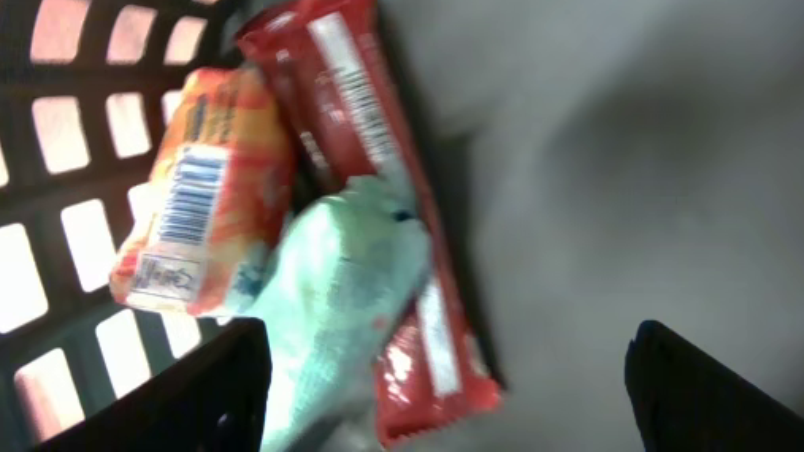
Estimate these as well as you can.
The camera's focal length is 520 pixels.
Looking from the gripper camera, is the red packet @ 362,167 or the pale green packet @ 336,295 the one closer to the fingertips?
The pale green packet.
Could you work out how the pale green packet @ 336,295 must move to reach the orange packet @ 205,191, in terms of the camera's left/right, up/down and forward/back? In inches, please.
Left: 1.6 in, then up: 1.2 in, then forward: 0.2 in.
